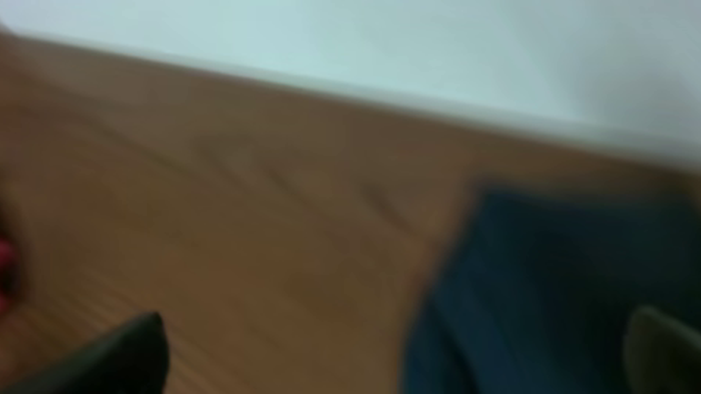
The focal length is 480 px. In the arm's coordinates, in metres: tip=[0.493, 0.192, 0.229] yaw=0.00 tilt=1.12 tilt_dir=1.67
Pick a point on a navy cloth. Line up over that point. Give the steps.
Navy cloth: pixel (559, 263)
Spot straight below the gripper: below the image
Gap right in the image ~ 0.073 m
Gap up in the image ~ 0.133 m
Image right, in the arm's axes = (cos(yaw), sin(yaw)) = (cos(0.00), sin(0.00)) = (1.000, 0.000)
Image up, in the arm's axes = (-sin(yaw), cos(yaw)) = (0.000, 1.000)
Move = gap right * image right + gap up * image up = 0.073 * (1.000, 0.000) + 0.133 * (0.000, 1.000) = (0.073, 0.133) m
Target = tip + move = (0.493, 0.192) + (0.073, 0.133) = (0.566, 0.325) m
Length of the move = sqrt(0.073**2 + 0.133**2) = 0.152 m
Lined up to begin with (within 0.02 m)? 0.152 >= 0.02, so no
